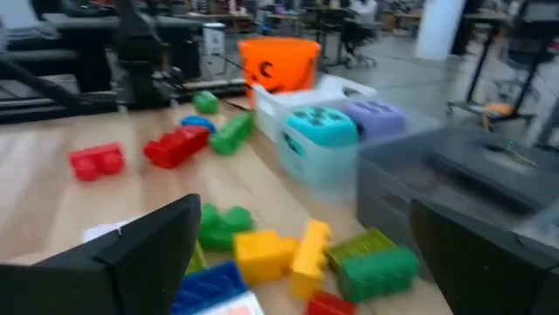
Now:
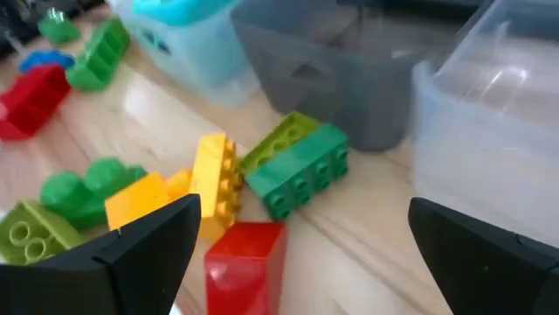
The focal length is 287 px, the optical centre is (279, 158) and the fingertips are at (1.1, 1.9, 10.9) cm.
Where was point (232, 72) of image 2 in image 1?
[336, 184]
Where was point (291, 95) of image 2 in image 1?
[377, 216]
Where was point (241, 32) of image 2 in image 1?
[362, 165]
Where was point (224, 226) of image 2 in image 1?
[313, 288]
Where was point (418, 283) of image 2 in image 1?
out of view
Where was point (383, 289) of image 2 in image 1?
out of view
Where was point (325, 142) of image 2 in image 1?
[400, 259]
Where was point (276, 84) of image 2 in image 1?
[370, 204]
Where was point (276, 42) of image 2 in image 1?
[386, 180]
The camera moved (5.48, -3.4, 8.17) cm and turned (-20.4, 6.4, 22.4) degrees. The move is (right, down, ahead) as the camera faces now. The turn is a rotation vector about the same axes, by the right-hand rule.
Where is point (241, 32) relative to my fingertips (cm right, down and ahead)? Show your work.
In image 1: (362, 165)
Lens distortion: small
Corrected for the turn = (362, 165) rotated by (20.4, -6.4, -22.4) degrees = (309, 34)
Disparity in x = 309 - 241 = 68 px
Pixels from centre = 309 - 279 = 30 px
Depth = (focal length * move right - pixels from centre * move ahead) / disparity = (287 * 5.48 - 30 * 8.17) / 68 = (1572.76 - 245.1) / 68 = 1327.66 / 68 = 19.5 cm
Right of the camera = (x - centre x) * depth / focal length = (241 - 279) * 19.5 / 287 = -2.6 cm
Down from the camera = (y - centre y) * depth / focal length = (32 - 158) * 19.5 / 287 = -8.6 cm
Offset = (right, down, depth) - fingertips = (-2.6, -8.6, 19.5) - (1.1, 1.9, 10.9) = (-3.7, -10.5, 8.6) cm
Would the fingertips close on that exact spot? no
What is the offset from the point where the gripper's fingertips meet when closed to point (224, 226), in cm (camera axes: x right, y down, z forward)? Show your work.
In image 1: (313, 288)
Lens distortion: small
Corrected for the turn = (313, 288) rotated by (20.4, -6.4, -22.4) degrees = (304, 165)
Disparity in x = 304 - 224 = 80 px
Pixels from centre = 304 - 279 = 25 px
Depth = (focal length * move right - pixels from centre * move ahead) / disparity = (287 * 5.48 - 25 * 8.17) / 80 = (1572.76 - 204.25) / 80 = 1368.51 / 80 = 17.1 cm
Right of the camera = (x - centre x) * depth / focal length = (224 - 279) * 17.1 / 287 = -3.3 cm
Down from the camera = (y - centre y) * depth / focal length = (226 - 158) * 17.1 / 287 = 4.1 cm
Offset = (right, down, depth) - fingertips = (-3.3, 4.1, 17.1) - (1.1, 1.9, 10.9) = (-4.4, 2.2, 6.2) cm
Would the fingertips close on that exact spot? no
